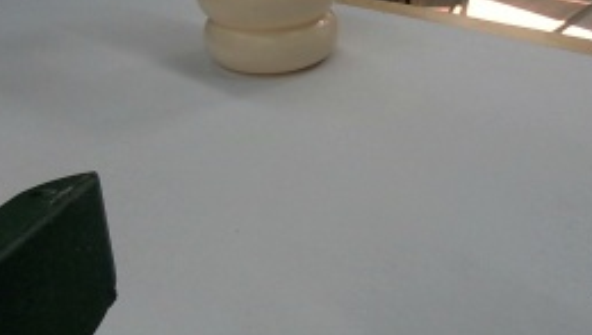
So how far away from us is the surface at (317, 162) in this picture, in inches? approx. 10.5 in
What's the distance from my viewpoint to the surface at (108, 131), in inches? approx. 12.2 in
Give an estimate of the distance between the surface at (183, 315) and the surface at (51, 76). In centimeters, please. approx. 28.0 cm
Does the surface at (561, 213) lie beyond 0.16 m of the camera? yes
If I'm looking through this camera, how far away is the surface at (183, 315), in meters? approx. 0.183 m
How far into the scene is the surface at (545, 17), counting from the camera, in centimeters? approx. 271.2 cm
